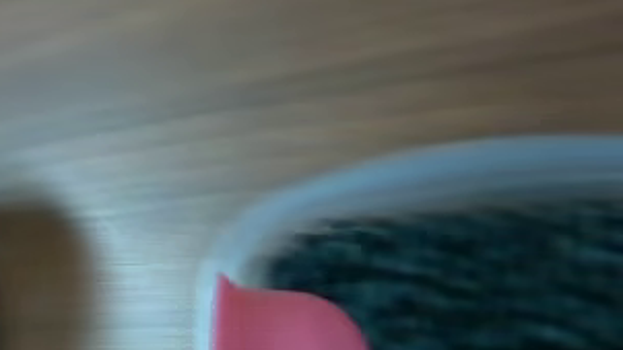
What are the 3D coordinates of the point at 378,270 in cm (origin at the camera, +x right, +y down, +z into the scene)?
(2.1, 3.1, 22.0)

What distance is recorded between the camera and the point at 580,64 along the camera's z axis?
266 mm

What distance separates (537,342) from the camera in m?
0.213

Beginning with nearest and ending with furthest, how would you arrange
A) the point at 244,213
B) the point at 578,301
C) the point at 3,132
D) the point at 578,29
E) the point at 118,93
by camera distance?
the point at 578,301, the point at 578,29, the point at 244,213, the point at 118,93, the point at 3,132

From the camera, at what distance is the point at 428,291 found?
0.720 feet

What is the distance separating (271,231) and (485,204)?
0.068 metres

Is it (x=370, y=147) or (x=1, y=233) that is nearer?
(x=370, y=147)

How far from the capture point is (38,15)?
0.370 metres

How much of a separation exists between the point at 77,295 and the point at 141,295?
39 millimetres

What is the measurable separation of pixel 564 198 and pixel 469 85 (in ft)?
0.259

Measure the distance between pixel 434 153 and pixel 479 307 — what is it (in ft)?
0.262

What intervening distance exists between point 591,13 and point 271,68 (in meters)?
0.130

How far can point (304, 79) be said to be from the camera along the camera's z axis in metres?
0.304

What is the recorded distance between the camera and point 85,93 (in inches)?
13.67

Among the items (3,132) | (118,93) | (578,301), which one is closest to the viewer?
(578,301)

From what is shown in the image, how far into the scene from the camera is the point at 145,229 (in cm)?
31.9

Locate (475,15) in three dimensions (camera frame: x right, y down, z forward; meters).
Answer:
(0.064, -0.064, 0.283)

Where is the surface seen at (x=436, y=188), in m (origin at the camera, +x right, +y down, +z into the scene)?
(0.037, 0.004, 0.208)

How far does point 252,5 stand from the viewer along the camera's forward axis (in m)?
0.320

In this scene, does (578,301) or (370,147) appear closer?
(578,301)

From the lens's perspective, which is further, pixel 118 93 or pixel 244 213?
pixel 118 93

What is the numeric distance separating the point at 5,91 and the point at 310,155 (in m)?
0.193

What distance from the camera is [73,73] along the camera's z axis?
352 mm
